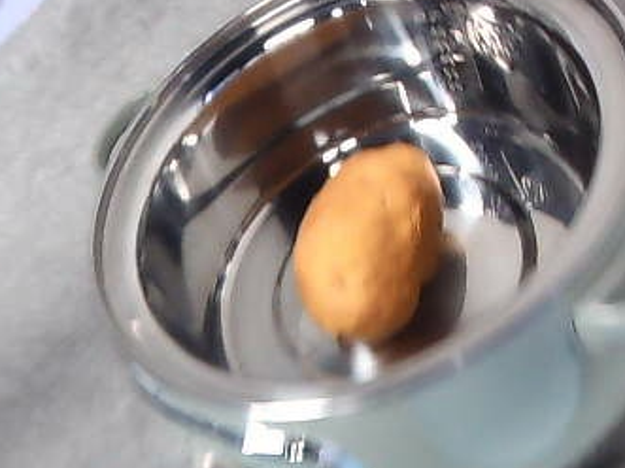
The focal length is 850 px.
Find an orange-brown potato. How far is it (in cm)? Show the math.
Position in the image: (372, 240)
Edges: (325, 331), (419, 148)
Span in the image = sqrt((419 - 325)**2 + (331 - 148)**2) = 206 px
Physical span ~ 9.3 cm
Distance = focal length * physical span / span in the image = 850 * 9.3 / 206 = 38.4 cm
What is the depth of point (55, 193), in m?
0.649
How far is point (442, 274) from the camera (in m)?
0.429
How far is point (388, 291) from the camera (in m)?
0.368
